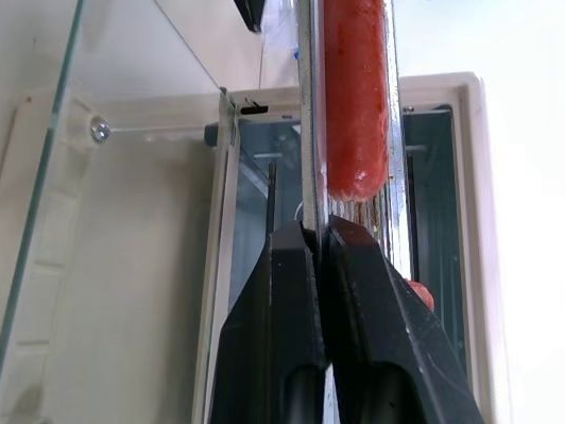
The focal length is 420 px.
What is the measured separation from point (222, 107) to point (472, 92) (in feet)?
0.495

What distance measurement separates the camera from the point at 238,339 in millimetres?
62

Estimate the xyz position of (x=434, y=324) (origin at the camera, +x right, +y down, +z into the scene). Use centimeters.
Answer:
(2.4, 1.8, 6.6)

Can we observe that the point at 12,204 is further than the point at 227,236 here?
No

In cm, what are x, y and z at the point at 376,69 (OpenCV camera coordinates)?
(2.3, -3.5, 10.2)

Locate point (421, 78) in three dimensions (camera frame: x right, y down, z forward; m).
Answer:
(0.087, -0.084, 0.260)

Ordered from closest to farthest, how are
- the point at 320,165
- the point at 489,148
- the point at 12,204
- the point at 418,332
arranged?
the point at 418,332, the point at 320,165, the point at 12,204, the point at 489,148

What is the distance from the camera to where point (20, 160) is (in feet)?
0.542

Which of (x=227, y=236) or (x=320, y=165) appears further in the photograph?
(x=227, y=236)

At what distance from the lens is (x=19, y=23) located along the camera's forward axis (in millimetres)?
167

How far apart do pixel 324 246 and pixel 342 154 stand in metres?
0.023

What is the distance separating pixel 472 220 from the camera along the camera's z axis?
8.92 inches

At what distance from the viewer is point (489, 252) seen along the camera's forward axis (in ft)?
0.727

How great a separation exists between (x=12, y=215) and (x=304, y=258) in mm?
140

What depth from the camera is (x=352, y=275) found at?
69 millimetres

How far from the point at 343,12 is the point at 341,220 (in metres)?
0.052

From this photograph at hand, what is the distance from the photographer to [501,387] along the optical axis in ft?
0.678

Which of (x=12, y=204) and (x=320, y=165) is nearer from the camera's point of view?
(x=320, y=165)

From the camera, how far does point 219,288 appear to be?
25.0cm

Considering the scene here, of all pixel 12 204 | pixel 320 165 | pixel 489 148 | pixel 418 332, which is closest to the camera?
pixel 418 332

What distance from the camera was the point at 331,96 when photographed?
99 mm

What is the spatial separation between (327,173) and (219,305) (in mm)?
172

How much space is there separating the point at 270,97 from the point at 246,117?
0.066 ft
